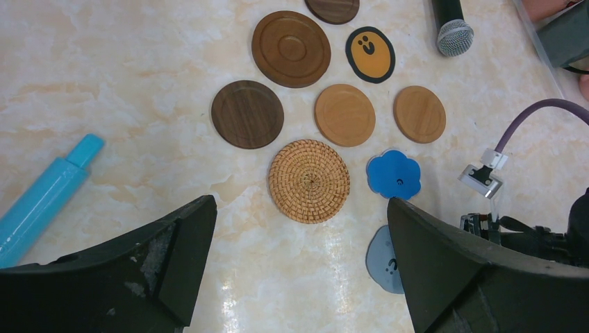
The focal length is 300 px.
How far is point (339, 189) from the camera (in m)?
0.392
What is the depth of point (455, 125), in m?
0.473
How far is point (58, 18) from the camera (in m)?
0.339
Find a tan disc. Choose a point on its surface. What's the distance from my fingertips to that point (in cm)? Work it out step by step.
Where the fingertips would meet: pixel (299, 205), depth ≈ 14.9 cm
Tan disc: pixel (344, 110), depth ≈ 41.5 cm
Ahead = object depth − fingertip depth = 41.5 − 14.9 = 26.6 cm
Right of the fingertips ≈ 6.3 cm
Down from the fingertips ≈ -9.7 cm
Straight-line distance = √(ahead² + right² + down²) = √(26.6² + 6.3² + (-9.7)²) = 29.0 cm
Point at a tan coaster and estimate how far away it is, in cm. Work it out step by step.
Location: (310, 176)
Edge pixels: (279, 152), (337, 210)
Size in pixels = √((337 − 279)² + (210 − 152)²) = 82 px
Actual size ≈ 10.6 cm
Distance = focal length × actual size / size in pixels = 300 × 10.6 / 82 = 38.8 cm
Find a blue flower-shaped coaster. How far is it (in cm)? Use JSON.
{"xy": [393, 170], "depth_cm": 42.3}
